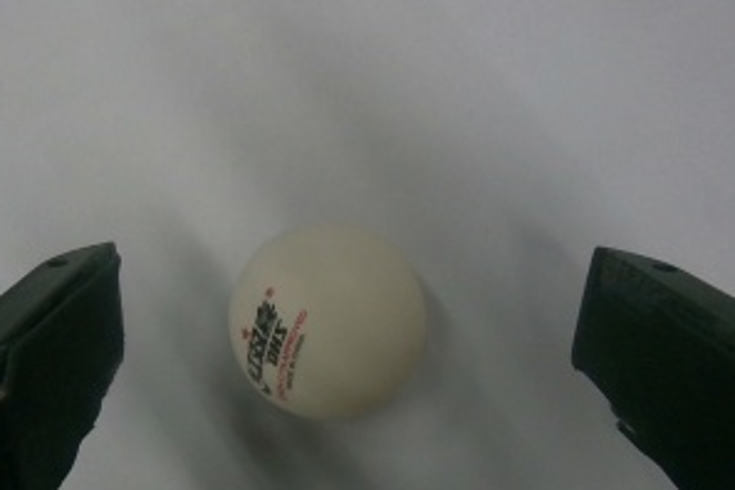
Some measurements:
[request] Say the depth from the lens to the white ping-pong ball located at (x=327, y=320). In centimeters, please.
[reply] 9.6 centimeters
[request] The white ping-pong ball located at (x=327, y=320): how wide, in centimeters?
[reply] 3.9 centimeters
